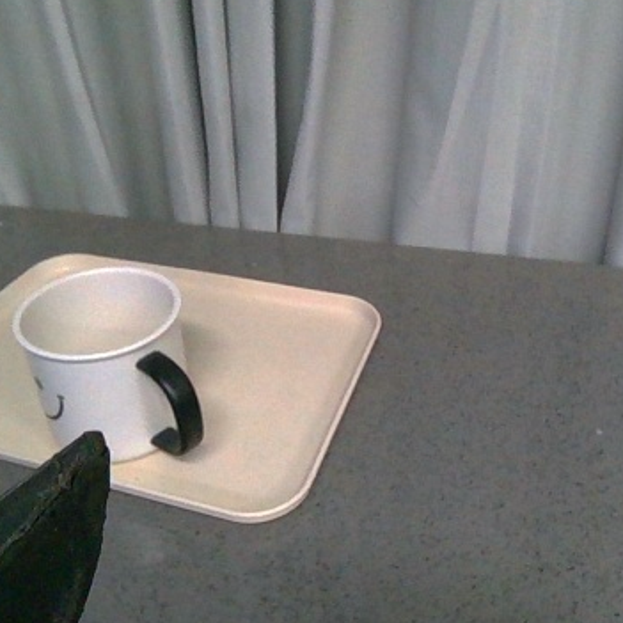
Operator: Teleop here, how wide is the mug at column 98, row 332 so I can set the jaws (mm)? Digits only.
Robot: 82
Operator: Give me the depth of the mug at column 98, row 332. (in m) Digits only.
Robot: 0.459
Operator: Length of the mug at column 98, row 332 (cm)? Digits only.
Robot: 12.1
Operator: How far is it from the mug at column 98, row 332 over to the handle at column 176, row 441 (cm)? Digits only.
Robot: 9.8
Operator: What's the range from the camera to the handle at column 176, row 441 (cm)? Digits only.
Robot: 41.4
